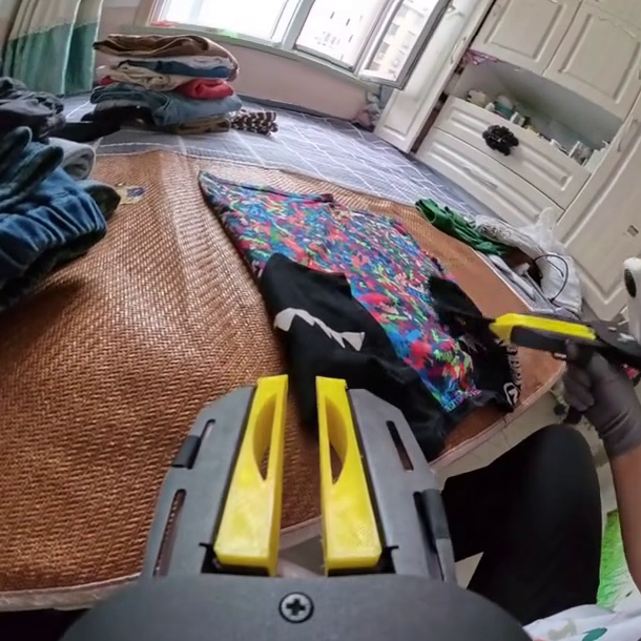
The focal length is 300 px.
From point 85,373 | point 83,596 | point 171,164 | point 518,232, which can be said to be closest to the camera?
point 83,596

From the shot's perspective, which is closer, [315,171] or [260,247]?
[260,247]

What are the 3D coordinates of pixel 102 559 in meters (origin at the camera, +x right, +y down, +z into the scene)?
(-0.167, 0.172, 0.134)

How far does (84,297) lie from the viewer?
0.912ft

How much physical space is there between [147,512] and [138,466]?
0.131ft

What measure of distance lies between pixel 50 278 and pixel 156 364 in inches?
7.76

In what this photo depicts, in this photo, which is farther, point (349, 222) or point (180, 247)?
point (349, 222)

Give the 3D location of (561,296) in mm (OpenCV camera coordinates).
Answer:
(1418, -210, 1440)

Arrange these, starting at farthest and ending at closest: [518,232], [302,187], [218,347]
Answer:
[518,232] → [302,187] → [218,347]

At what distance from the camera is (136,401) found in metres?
0.23

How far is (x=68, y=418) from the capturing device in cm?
18.5

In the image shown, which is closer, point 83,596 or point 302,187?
point 83,596

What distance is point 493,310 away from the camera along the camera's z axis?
854mm

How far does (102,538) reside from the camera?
0.14 metres

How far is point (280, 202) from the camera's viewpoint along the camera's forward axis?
2.374 feet

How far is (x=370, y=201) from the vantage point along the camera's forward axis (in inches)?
44.05

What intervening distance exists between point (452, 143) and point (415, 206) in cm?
159.9

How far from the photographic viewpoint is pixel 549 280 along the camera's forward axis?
149.0cm

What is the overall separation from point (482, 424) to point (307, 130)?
2272mm

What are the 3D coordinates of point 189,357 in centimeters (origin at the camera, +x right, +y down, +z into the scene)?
(-13.3, 3.5, 28.2)

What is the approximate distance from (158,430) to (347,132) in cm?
309.2

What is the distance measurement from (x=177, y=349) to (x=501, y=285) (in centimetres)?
124.3

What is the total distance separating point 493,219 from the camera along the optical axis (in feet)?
5.30
